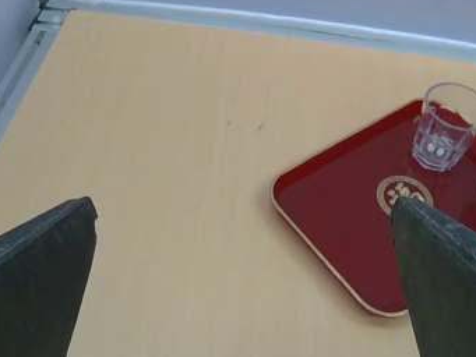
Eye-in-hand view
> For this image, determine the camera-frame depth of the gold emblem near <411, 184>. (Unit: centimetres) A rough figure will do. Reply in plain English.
Roughly 54cm.
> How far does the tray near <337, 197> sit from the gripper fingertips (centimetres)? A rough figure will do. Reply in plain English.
I'd put it at 38cm.
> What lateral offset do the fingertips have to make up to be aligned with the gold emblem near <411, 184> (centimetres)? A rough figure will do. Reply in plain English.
Estimate: 15cm right.
